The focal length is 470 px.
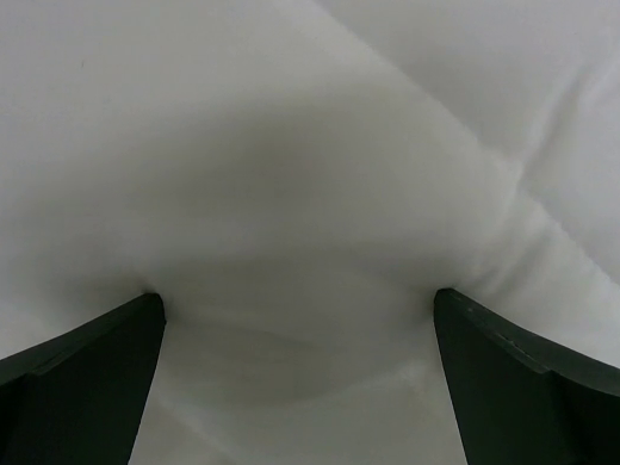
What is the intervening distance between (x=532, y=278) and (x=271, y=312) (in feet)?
0.271

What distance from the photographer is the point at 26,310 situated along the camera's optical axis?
0.499ft

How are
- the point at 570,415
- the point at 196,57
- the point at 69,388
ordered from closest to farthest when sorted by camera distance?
the point at 570,415
the point at 69,388
the point at 196,57

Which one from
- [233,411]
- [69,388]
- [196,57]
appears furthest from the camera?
[233,411]

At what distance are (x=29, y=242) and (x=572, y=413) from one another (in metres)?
0.146

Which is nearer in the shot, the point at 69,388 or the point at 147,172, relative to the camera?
the point at 69,388

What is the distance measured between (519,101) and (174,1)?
9.6cm

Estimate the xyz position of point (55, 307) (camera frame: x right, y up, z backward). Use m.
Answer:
(-0.082, -0.024, -0.152)

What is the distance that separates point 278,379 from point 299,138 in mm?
81

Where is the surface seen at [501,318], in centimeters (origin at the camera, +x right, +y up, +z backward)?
(4.6, -2.1, -11.3)

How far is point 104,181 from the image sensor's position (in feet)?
0.443

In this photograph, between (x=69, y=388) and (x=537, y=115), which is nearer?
(x=69, y=388)

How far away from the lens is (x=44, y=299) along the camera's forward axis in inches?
5.93

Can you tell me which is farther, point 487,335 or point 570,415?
point 487,335

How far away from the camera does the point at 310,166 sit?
13.2 cm

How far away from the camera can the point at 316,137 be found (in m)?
0.130

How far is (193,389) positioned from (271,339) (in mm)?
34

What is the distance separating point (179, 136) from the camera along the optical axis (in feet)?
0.427

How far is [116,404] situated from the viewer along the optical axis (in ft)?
0.369

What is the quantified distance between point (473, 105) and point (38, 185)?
12.6 cm

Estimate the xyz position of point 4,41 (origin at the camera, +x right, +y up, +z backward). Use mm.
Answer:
(-81, 51, -125)

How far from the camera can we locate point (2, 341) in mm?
154

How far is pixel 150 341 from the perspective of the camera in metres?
0.136
